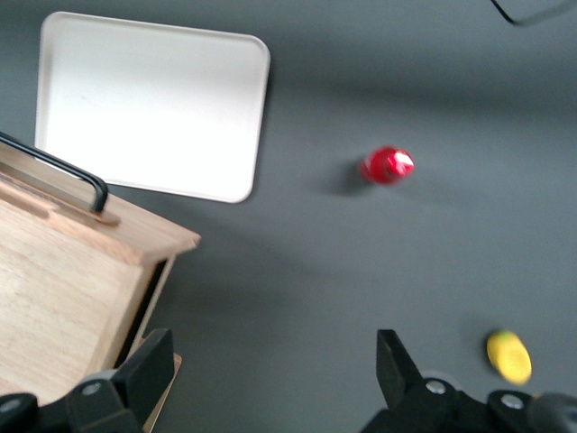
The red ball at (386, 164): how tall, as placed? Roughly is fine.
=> 8 in
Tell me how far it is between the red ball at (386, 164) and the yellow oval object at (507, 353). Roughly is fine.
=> 16 in
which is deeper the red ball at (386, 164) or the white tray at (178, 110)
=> The white tray
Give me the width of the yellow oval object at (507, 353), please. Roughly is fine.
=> 2 in
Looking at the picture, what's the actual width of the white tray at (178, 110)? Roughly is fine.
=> 11 in
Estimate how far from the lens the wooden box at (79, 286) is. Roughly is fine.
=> 16 in
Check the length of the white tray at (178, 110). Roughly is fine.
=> 15 in
